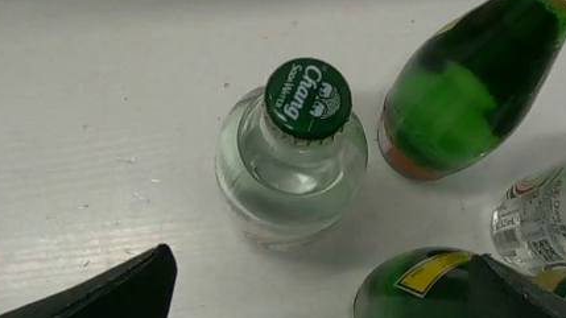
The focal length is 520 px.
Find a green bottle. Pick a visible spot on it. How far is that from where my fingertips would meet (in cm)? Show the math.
Where the fingertips would meet: pixel (319, 264), depth ~ 14.9 cm
Green bottle: pixel (463, 93), depth ~ 23.1 cm
Ahead = object depth - fingertip depth = 23.1 - 14.9 = 8.2 cm
Right of the fingertips ~ 6.1 cm
Down from the fingertips ~ -6.7 cm
Straight-line distance = sqrt(ahead**2 + right**2 + down**2) = sqrt(8.2**2 + 6.1**2 + (-6.7)**2) = 12.2 cm
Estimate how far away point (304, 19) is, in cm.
34.6
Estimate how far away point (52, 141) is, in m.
0.301
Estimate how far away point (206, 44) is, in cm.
33.0
